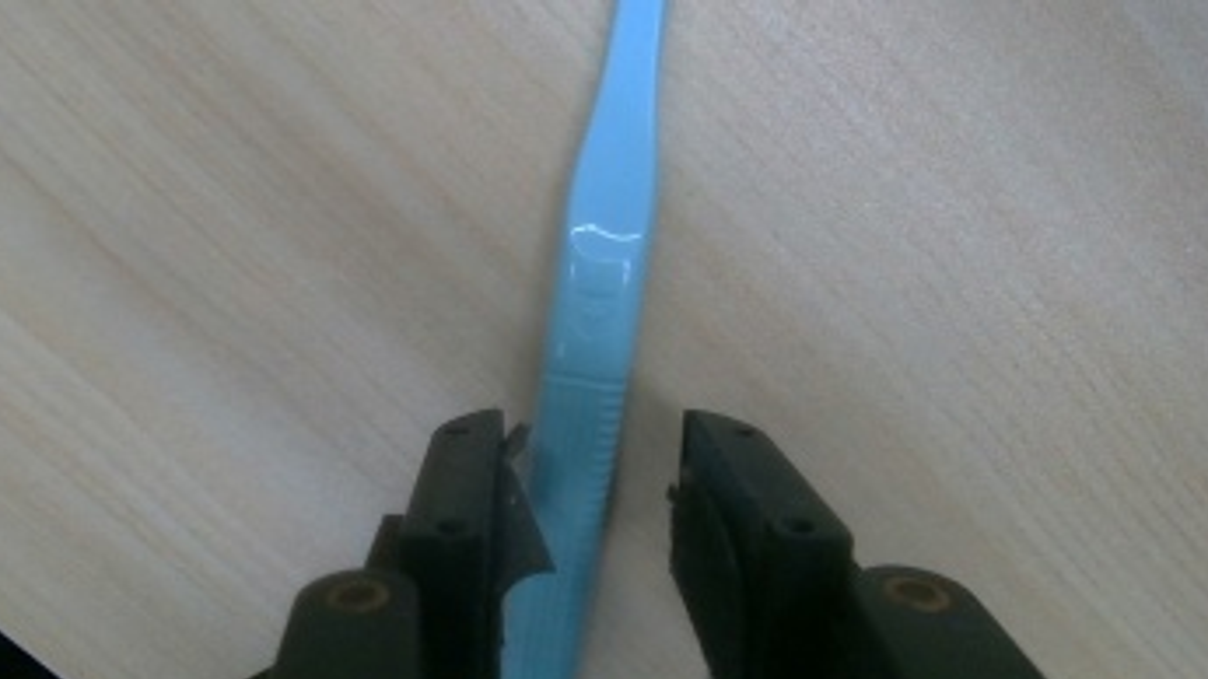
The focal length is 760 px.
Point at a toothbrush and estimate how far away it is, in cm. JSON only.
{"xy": [596, 299], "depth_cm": 11.5}
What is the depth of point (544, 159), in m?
0.11
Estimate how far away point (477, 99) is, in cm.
11.2
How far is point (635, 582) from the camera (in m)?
0.13
